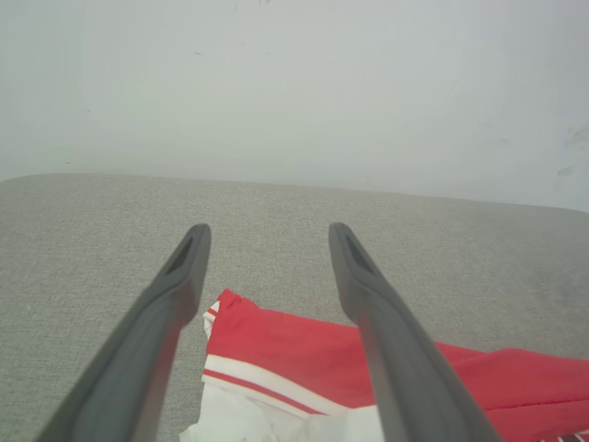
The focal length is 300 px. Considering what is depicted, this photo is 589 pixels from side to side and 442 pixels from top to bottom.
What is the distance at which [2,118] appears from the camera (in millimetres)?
525

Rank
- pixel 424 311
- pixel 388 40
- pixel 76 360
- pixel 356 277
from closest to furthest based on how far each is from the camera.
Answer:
1. pixel 356 277
2. pixel 76 360
3. pixel 424 311
4. pixel 388 40

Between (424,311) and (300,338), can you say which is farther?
(424,311)

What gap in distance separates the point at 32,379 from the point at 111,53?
516 mm

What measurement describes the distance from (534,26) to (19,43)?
3.014 feet

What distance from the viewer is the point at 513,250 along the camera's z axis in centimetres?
39.9

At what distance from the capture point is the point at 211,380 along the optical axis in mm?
208

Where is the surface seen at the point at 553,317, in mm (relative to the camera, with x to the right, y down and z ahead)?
(261, 97, 307)

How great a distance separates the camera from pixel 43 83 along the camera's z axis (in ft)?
1.637

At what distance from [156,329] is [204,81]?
0.556m

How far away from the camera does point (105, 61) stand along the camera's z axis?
49.3 centimetres

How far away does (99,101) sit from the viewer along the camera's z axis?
52.8 cm

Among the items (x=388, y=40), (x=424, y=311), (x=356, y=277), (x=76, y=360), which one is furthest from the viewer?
(x=388, y=40)

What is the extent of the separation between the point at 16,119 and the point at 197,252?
702 millimetres

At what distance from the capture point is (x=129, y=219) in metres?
0.346

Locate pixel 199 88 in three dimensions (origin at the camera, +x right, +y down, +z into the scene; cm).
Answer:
(-17.5, -24.4, 53.3)

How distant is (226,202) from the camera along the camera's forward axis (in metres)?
0.409

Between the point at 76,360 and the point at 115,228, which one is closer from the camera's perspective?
the point at 76,360

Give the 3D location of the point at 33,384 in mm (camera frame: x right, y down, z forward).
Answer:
(-176, 111, 189)

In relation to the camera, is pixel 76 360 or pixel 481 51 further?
pixel 481 51

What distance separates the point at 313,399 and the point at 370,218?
26.1 cm

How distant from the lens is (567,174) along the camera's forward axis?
714 millimetres

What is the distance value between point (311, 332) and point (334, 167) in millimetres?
459
